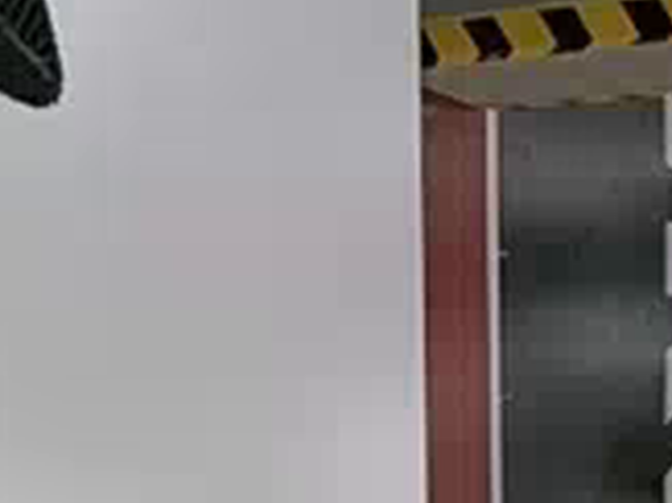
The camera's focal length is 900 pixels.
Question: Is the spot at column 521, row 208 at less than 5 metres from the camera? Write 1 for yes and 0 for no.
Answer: 1

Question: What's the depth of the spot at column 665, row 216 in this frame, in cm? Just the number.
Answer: 629.9

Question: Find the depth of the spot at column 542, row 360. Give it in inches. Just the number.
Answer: 144.2

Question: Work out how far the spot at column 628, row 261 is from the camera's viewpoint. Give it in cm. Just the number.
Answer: 515.5

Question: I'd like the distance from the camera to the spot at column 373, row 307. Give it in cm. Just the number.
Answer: 51.1

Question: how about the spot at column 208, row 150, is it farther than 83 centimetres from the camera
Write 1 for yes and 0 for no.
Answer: 0

